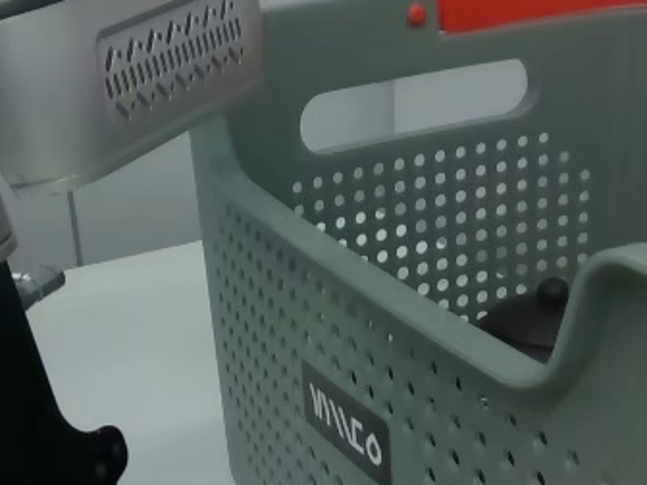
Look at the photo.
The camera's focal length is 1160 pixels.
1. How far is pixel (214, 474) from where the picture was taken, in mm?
505 mm
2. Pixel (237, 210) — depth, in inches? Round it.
15 in
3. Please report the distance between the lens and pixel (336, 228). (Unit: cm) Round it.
51 cm
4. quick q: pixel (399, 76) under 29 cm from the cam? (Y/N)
N
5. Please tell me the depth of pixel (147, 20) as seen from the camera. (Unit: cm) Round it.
32 cm
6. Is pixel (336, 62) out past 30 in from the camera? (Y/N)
N
